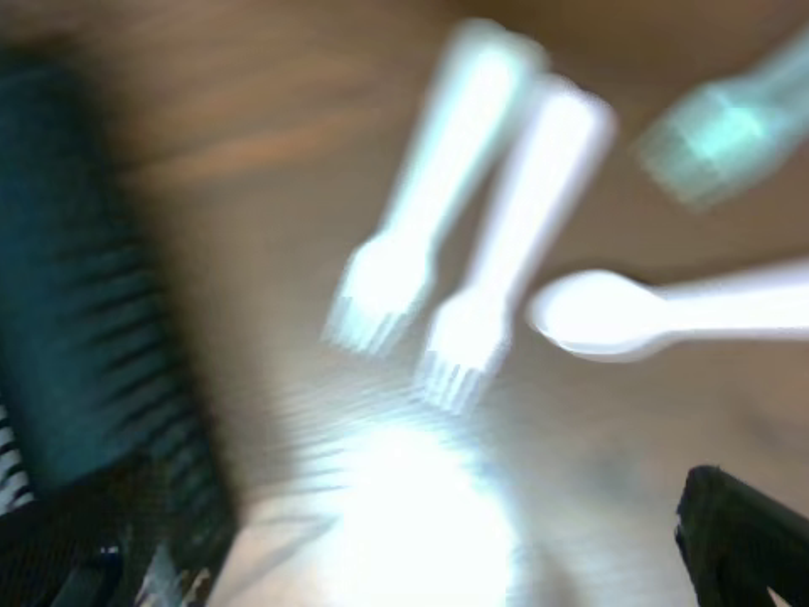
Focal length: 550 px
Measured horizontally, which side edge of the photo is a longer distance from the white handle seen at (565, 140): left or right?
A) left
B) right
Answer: A
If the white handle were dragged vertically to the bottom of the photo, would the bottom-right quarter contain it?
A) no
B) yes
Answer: B
